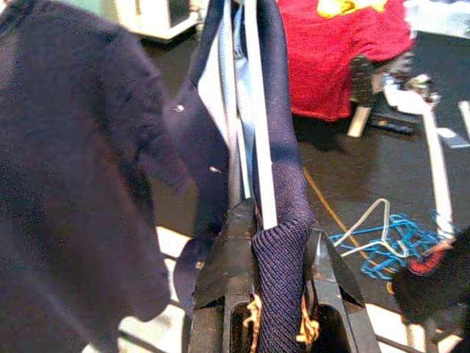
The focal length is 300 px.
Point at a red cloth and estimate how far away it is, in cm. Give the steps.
Pixel: (324, 44)
Edges: (345, 15), (345, 116)
Apparent span = 116 - 15 = 101 px
True span: about 36.4 cm
Distance = focal length * true span / apparent span = 300 * 36.4 / 101 = 108.1 cm
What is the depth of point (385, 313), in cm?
81.4
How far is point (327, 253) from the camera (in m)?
0.073
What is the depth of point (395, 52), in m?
1.010
